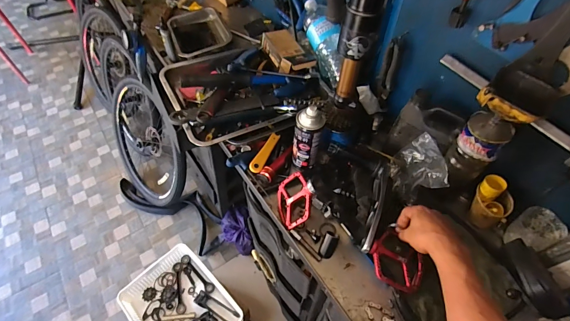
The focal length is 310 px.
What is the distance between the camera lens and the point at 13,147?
191.7 centimetres

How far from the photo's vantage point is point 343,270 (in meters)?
0.63

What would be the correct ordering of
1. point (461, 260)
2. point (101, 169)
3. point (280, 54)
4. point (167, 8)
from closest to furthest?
1. point (461, 260)
2. point (280, 54)
3. point (167, 8)
4. point (101, 169)

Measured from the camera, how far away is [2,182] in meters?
1.77

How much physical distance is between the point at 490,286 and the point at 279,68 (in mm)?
692

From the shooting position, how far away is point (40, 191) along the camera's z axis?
68.27 inches

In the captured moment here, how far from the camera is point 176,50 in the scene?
3.292 ft

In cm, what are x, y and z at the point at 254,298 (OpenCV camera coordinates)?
(-13.9, 62.2, 139.6)

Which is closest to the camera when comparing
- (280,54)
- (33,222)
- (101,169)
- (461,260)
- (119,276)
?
(461,260)

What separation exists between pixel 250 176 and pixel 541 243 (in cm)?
59.8

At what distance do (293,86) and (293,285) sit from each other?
0.52 metres

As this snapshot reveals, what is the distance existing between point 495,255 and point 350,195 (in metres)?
0.33

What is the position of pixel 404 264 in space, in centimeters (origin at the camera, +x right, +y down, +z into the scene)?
(23.3, 20.4, 60.8)

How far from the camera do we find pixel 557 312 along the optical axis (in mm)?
555

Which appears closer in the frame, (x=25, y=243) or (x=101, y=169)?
(x=25, y=243)

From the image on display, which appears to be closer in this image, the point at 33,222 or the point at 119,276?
the point at 119,276

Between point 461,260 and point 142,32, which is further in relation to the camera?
point 142,32

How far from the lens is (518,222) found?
0.60 meters

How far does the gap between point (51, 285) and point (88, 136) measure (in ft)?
3.04

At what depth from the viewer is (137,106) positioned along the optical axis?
1.72 meters

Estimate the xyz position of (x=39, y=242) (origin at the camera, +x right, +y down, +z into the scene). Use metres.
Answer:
(-1.213, 0.406, 1.532)

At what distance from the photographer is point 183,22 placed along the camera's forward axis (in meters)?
1.13

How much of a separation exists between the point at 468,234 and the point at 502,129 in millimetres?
240
